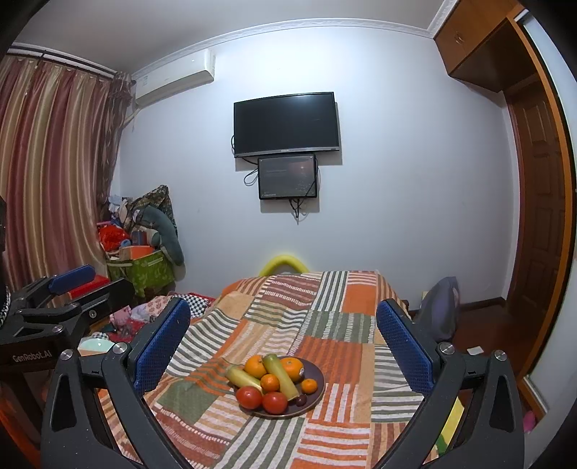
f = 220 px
Q1. Estimate the true distance between the grey bag seen at x=441, y=307 and the point at x=189, y=250. I need it in meters.
A1. The distance is about 1.98 metres.

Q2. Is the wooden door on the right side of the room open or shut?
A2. The wooden door looks shut.

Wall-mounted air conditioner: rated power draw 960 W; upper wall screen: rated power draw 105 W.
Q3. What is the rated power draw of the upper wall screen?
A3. 105 W

Q4. At what distance from the camera does the point at x=360, y=260 appear? I need it in meters.
A4. Depth: 1.51 metres.

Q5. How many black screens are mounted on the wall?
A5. Two screens.

Q6. The point at x=144, y=107 or the grey bag seen at x=441, y=307, farther from camera?
A6. That would be the point at x=144, y=107.

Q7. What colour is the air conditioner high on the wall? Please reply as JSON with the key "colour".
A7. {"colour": "white"}

